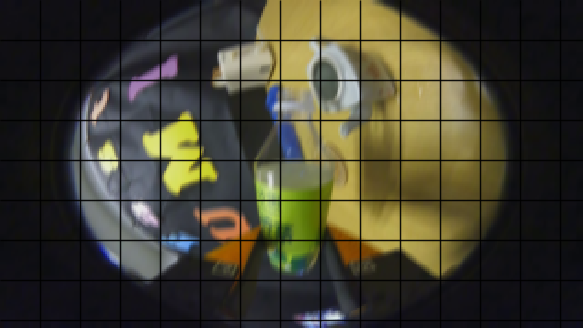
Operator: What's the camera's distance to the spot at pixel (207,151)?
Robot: About 0.526 meters.
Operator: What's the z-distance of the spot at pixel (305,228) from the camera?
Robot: It's roughly 0.093 meters from the lens.
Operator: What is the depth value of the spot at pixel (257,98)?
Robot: That's 0.518 meters.
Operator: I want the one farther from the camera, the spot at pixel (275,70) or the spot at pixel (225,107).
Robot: Probably the spot at pixel (225,107).
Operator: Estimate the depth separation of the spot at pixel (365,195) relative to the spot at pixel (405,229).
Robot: Estimated 0.083 meters.
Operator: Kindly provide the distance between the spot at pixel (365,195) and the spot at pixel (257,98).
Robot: About 0.544 meters apart.
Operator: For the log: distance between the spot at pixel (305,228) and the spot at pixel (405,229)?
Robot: About 0.173 meters apart.
